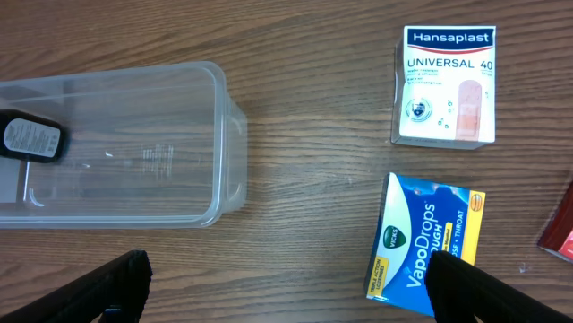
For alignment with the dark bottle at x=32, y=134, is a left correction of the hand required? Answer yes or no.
yes

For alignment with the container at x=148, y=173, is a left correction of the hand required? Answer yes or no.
yes

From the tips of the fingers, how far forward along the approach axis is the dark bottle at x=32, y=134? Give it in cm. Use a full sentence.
Only counting the approach direction, the dark bottle at x=32, y=134 is forward of the fingertip plane by 22.7 cm.

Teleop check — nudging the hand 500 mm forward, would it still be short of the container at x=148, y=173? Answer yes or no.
no

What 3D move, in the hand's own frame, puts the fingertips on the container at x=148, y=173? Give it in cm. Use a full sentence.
In the gripper's frame, the offset from the fingertips to the container at x=148, y=173 is 16.1 cm left, 8.5 cm down and 23.1 cm forward.

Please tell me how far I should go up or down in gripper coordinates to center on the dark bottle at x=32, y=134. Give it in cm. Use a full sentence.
The up/down offset of the dark bottle at x=32, y=134 from the tool axis, in the gripper's frame, is 3.4 cm down.

